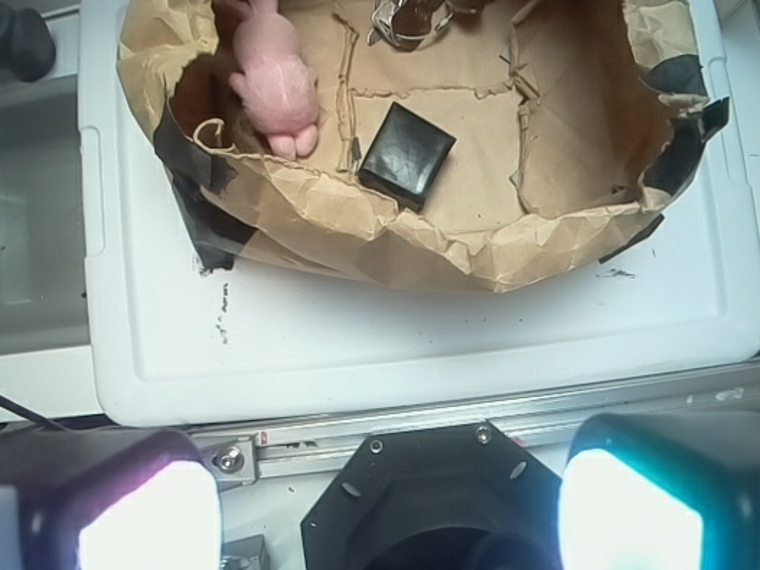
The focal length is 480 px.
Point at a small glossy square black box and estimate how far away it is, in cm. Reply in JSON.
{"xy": [405, 155], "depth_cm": 27.2}
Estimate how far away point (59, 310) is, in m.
0.305
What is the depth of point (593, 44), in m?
0.285
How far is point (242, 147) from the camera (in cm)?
28.2
